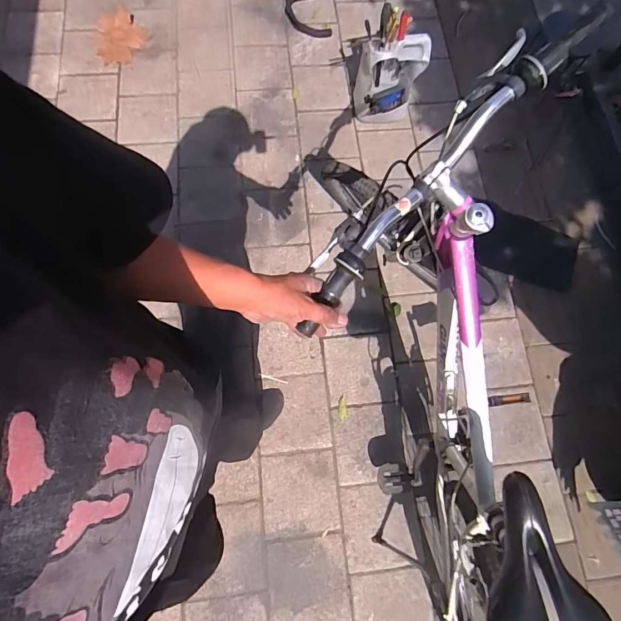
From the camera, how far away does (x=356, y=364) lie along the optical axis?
1.411m

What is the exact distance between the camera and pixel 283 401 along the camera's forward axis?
1.371 meters

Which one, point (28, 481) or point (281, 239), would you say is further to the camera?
point (281, 239)

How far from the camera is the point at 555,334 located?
1454 millimetres

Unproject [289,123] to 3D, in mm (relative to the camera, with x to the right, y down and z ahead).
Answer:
(-87, -778, 1634)

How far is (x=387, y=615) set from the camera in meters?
1.224

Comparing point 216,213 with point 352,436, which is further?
point 216,213

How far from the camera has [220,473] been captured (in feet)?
4.261

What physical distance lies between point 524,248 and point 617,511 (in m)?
0.873

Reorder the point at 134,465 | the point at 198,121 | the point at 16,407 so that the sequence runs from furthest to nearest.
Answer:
the point at 198,121, the point at 134,465, the point at 16,407

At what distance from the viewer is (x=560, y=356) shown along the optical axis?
1433 mm

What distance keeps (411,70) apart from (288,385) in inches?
48.65

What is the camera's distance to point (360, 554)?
1.263 m

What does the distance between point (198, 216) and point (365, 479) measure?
1132mm

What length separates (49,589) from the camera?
222 mm

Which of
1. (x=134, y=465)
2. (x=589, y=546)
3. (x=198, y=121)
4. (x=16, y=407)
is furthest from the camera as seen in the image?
(x=198, y=121)

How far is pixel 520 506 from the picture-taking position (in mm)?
585

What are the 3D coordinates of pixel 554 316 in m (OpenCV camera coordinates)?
(0.901, 0.023, 1.462)

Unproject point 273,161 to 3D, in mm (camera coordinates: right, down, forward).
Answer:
(-151, -600, 1591)

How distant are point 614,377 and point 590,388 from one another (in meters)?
0.088

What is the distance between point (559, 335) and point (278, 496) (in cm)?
113.9

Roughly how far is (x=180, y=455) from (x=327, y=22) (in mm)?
2081

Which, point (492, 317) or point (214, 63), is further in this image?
point (214, 63)
